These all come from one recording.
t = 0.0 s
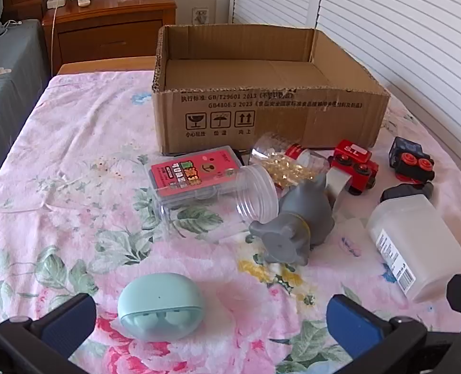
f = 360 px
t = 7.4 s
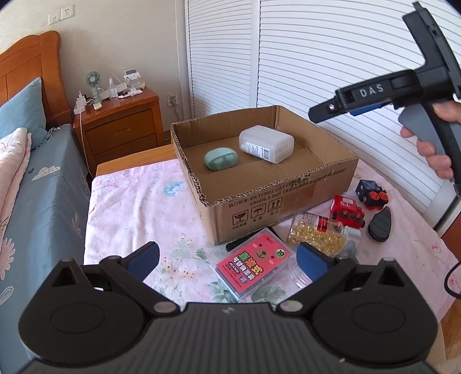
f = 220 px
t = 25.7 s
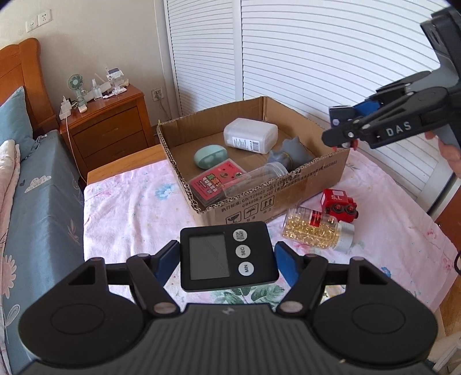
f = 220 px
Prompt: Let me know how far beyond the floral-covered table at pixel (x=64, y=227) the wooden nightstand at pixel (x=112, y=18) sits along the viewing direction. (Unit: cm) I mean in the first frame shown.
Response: 79.4 cm

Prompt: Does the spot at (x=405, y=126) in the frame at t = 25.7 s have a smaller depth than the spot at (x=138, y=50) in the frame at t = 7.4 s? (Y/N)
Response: Y

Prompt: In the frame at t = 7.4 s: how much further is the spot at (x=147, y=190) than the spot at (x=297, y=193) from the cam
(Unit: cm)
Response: 8.5 cm

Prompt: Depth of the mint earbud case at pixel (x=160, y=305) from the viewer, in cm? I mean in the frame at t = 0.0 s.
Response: 21.8 cm

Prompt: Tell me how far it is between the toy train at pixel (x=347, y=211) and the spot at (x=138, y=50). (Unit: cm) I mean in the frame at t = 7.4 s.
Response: 146.7 cm

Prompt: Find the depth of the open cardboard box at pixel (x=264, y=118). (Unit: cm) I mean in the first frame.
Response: 35.4 cm

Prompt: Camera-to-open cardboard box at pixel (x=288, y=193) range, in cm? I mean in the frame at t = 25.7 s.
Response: 27.6 cm

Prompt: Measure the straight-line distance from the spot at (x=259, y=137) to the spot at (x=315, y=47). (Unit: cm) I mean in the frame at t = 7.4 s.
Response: 41.7 cm

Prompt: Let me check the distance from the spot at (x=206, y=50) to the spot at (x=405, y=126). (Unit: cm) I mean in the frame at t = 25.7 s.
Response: 106.3 cm

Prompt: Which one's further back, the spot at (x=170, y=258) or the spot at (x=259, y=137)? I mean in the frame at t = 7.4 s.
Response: The spot at (x=259, y=137)

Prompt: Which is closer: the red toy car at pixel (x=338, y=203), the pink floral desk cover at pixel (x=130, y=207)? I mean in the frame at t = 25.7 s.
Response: The red toy car

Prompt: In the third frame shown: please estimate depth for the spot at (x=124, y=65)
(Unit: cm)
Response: 110.3 cm

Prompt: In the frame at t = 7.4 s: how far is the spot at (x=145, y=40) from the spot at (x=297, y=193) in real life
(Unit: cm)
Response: 143.0 cm

